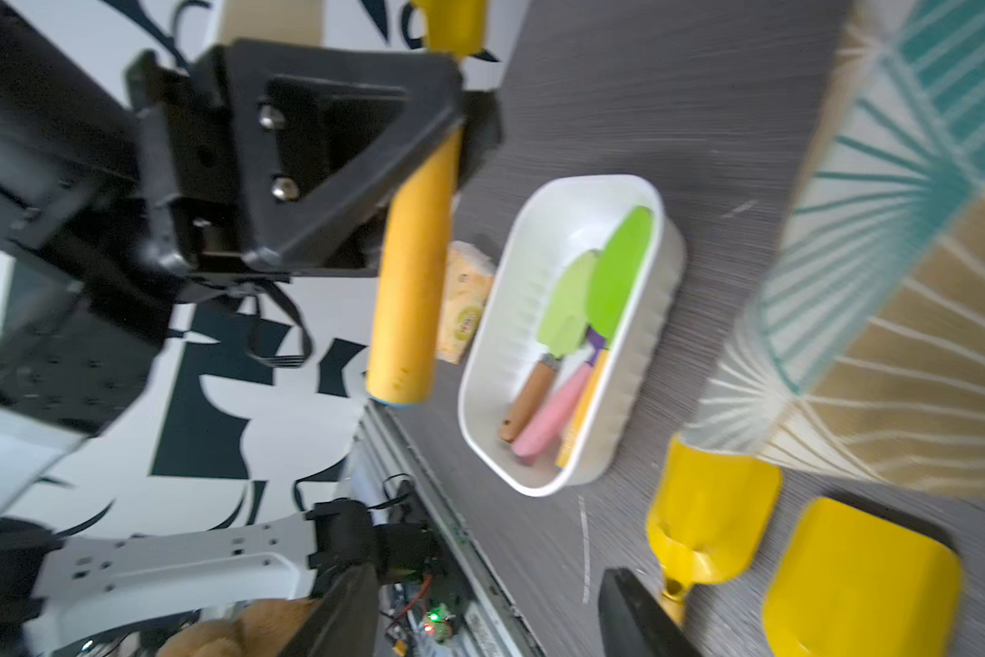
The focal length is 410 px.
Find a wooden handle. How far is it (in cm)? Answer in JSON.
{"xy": [542, 375], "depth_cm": 39.8}
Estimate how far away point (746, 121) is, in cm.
31.0
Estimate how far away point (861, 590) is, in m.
0.20
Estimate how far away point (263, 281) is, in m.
0.16
